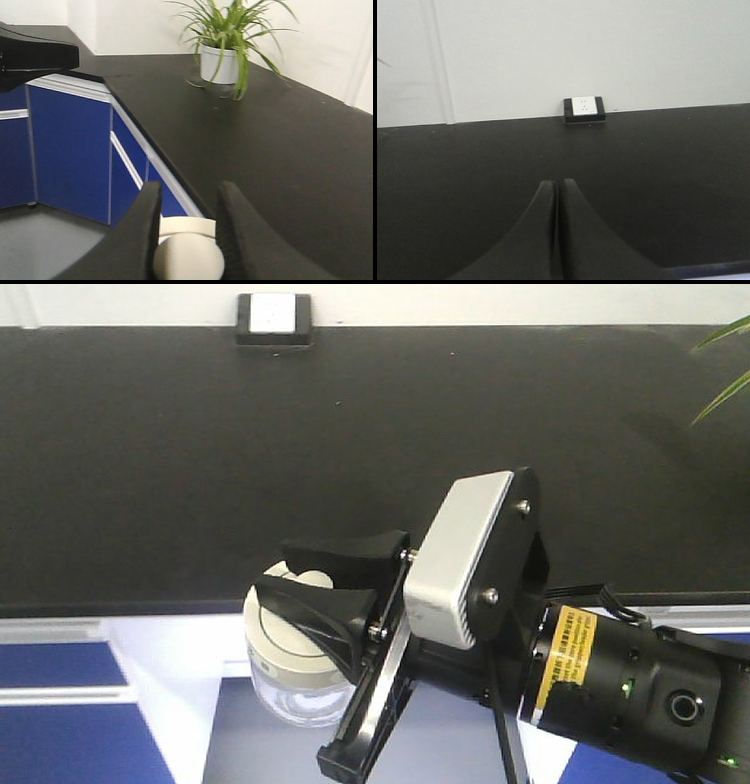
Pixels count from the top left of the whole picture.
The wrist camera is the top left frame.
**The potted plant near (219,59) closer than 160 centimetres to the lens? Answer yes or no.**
Yes

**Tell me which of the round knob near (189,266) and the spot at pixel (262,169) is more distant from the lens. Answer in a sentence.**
In this photo, of the round knob near (189,266) and the spot at pixel (262,169), the more distant one is the spot at pixel (262,169).

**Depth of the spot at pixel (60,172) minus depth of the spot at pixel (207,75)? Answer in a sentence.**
The distance from the camera to the spot at pixel (60,172) minus the distance to the spot at pixel (207,75) comes out to 26.9 centimetres.

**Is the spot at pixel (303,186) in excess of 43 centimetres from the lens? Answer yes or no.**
Yes

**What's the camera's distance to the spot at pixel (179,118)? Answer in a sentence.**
In this image, the depth of the spot at pixel (179,118) is roughly 91.6 centimetres.

